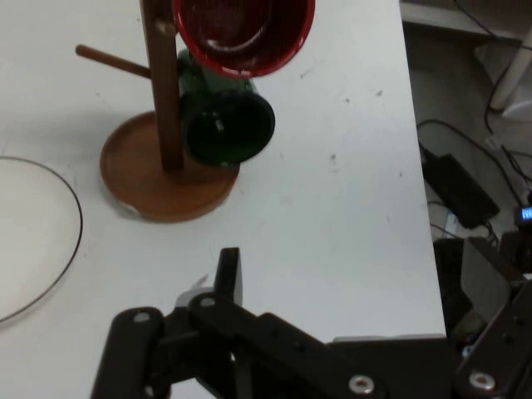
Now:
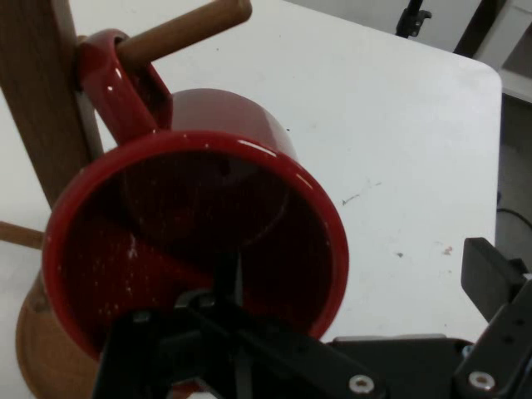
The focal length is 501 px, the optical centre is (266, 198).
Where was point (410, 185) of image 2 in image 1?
[346, 59]
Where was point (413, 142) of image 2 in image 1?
[342, 32]
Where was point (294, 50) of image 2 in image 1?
out of view
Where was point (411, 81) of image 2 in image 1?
out of view
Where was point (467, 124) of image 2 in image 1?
[378, 15]
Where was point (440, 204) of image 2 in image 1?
[369, 67]
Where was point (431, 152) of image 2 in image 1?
[356, 37]
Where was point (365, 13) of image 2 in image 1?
out of view
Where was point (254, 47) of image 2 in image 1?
out of view
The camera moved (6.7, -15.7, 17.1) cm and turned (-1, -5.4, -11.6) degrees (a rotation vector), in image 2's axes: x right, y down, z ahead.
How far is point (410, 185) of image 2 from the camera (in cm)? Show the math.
In image 1: (346, 59)
Lens distortion: small
Corrected for the turn = (346, 59) rotated by (1, 5.4, 11.6) degrees = (424, 71)
Disparity in y = 71 − 185 = -114 px
Pixels from centre = 71 − 198 = -127 px
Depth = (focal length × move down − pixels from centre × move ahead) / disparity = (501 × (-15.7) − (-127) × 17.1) / (-114) = (-7865.7 − (-2171.7)) / (-114) = -5694 / (-114) = 49.9 cm
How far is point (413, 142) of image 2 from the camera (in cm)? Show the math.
In image 1: (342, 32)
Lens distortion: small
Corrected for the turn = (342, 32) rotated by (1, 5.4, 11.6) degrees = (425, 43)
Disparity in y = 43 − 142 = -99 px
Pixels from centre = 43 − 198 = -155 px
Depth = (focal length × move down − pixels from centre × move ahead) / disparity = (501 × (-15.7) − (-155) × 17.1) / (-99) = (-7865.7 − (-2650.5)) / (-99) = -5215.2 / (-99) = 52.7 cm
